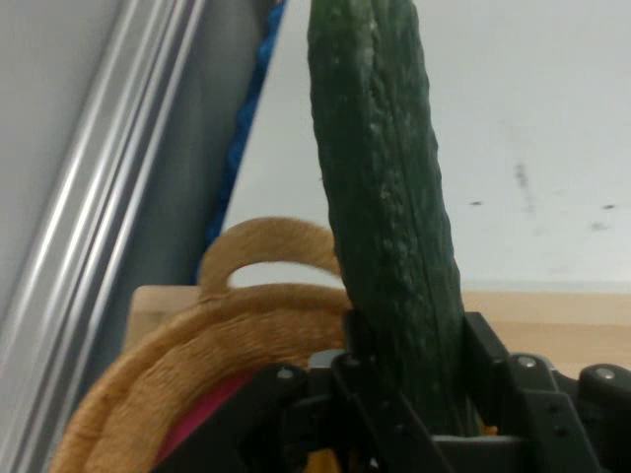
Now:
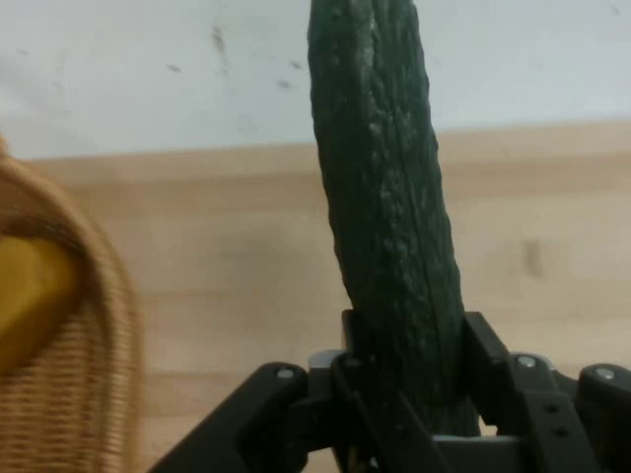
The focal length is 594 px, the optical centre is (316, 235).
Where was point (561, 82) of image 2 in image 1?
out of view
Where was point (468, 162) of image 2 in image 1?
out of view
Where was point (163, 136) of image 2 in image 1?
[479, 269]
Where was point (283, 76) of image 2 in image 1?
[603, 217]
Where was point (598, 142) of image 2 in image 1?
out of view
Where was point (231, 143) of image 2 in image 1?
[553, 282]
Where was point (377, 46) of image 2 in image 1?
moved
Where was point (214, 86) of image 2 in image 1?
[528, 222]
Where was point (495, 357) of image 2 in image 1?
on the gripper
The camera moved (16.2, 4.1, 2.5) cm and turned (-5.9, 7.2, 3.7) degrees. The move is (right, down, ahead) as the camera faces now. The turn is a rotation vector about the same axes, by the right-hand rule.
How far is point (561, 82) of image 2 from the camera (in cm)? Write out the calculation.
Match in image 1: out of view, so can't triangulate
Depth ≈ 36.4 cm
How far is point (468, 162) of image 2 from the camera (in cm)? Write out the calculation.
Match in image 1: out of view, so can't triangulate
Depth ≈ 33.7 cm
